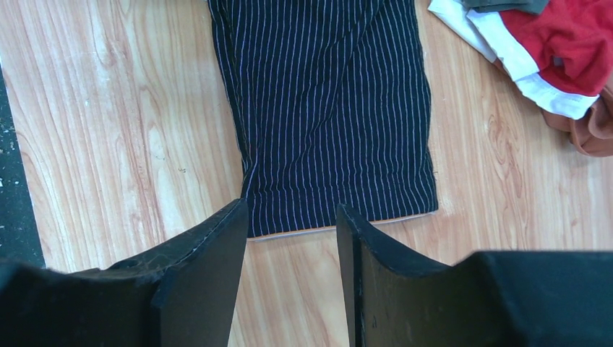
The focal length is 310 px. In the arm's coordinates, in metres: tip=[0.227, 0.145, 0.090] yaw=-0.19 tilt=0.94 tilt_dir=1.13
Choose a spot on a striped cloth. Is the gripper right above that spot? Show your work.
Striped cloth: at (320, 58)
Where the gripper would land: (265, 200)
Offset right in the image ~ 0.041 m
Offset up in the image ~ 0.103 m
Image right, in the arm's axes = (cos(yaw), sin(yaw)) = (cos(-0.19), sin(-0.19)) = (0.982, -0.189)
Image up, in the arm's axes = (-sin(yaw), cos(yaw)) = (0.189, 0.982)
Move = offset right * image right + offset up * image up = 0.041 * (0.982, -0.189) + 0.103 * (0.189, 0.982) = (0.060, 0.093) m
Goal = tip + move = (0.227, 0.145) + (0.060, 0.093) = (0.287, 0.238) m
Length of the move = sqrt(0.060**2 + 0.093**2) = 0.111 m
Lined up (within 0.02 m)? 0.111 >= 0.02, so no
